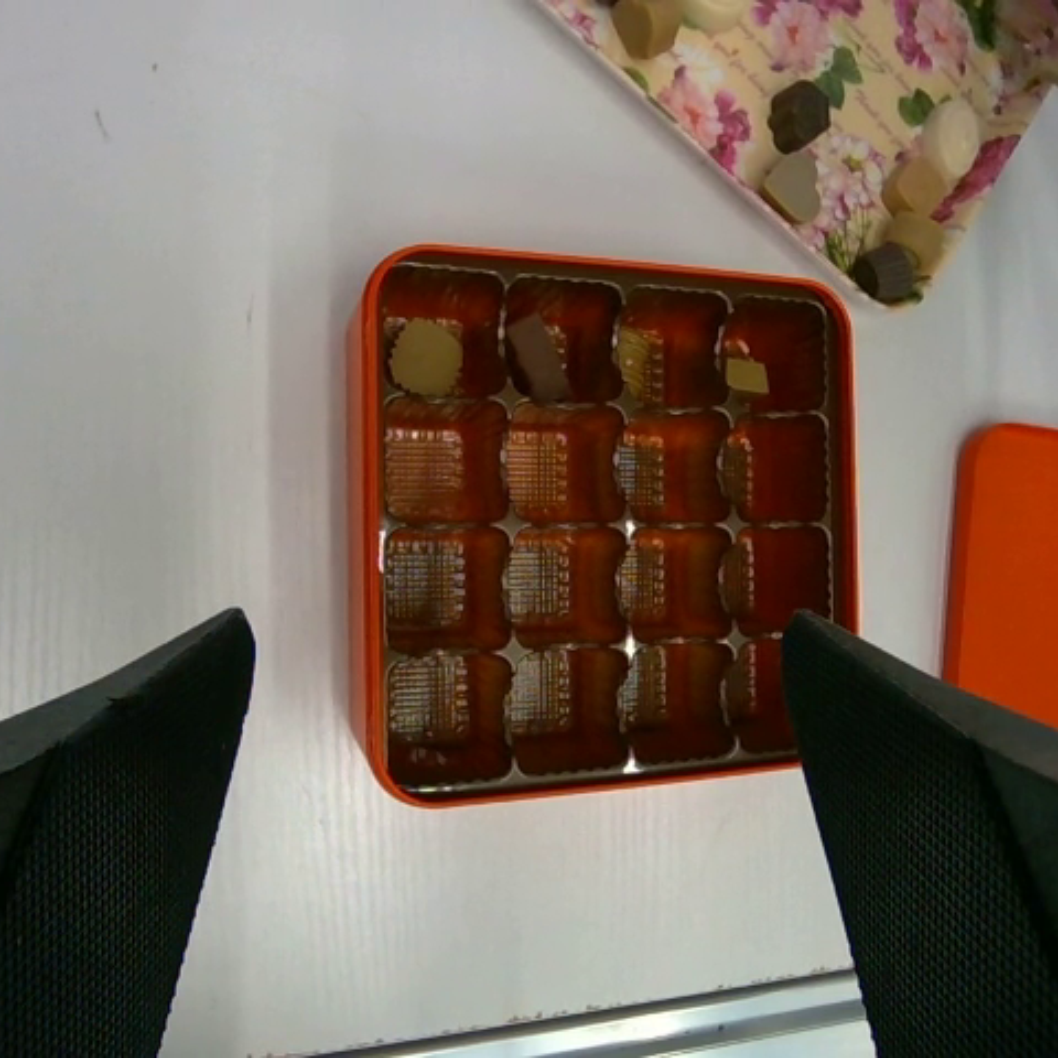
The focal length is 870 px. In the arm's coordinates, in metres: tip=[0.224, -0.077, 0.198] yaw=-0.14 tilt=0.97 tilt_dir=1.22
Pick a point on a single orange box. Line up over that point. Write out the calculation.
Single orange box: pixel (364, 552)
Where the gripper would land: (395, 616)
Gap right in the picture ≈ -0.010 m
Gap up in the picture ≈ 0.021 m
Picture right, in the arm's axes = (cos(yaw), sin(yaw)) = (cos(-0.14), sin(-0.14)) = (0.990, -0.140)
Picture up, in the arm's axes = (-sin(yaw), cos(yaw)) = (0.140, 0.990)
Move = gap right · picture right + gap up · picture up = -0.010 · (0.990, -0.140) + 0.021 · (0.140, 0.990) = (-0.007, 0.022) m
Target = tip + move = (0.224, -0.077) + (-0.007, 0.022) = (0.217, -0.055) m
Distance to move = √((-0.007)² + 0.022²) = 0.023 m
Lined up already (within 0.02 m)? 0.023 ≥ 0.02, so no
